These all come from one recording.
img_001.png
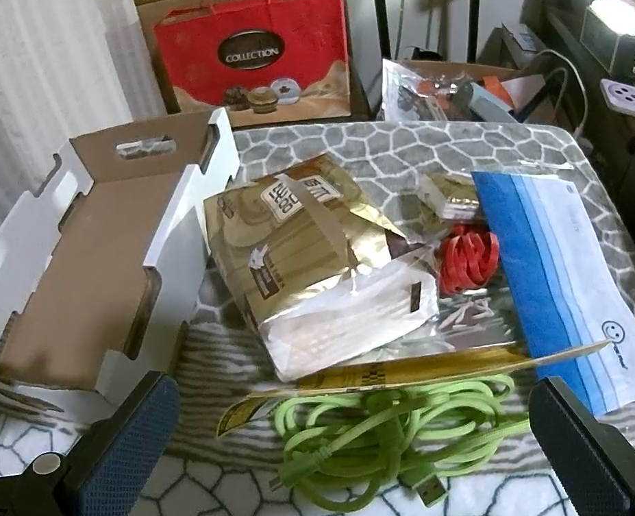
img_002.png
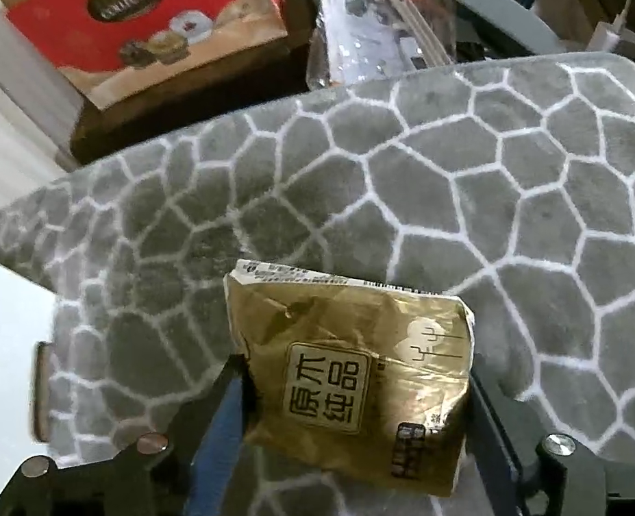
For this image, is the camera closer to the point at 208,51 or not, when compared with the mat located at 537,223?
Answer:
nope
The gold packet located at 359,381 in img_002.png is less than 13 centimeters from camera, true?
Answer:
yep
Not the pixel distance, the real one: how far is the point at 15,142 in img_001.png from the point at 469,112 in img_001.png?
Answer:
approx. 72.0 centimeters
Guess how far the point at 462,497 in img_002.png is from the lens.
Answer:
approx. 11.7 centimeters
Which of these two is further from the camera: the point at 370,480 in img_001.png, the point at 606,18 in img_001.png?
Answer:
the point at 606,18 in img_001.png
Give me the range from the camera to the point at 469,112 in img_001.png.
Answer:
approx. 67.9 centimeters
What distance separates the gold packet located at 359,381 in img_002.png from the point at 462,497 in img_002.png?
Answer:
approx. 6.0 centimeters
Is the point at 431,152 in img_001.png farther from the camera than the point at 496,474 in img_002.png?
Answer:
yep
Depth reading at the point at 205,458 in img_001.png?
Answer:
approx. 21.3 centimeters
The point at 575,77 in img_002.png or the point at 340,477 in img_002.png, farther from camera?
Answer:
the point at 575,77 in img_002.png
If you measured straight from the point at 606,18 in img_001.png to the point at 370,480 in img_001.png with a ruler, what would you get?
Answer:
approx. 72.6 centimeters
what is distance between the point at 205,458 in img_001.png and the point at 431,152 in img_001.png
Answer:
approx. 31.3 centimeters
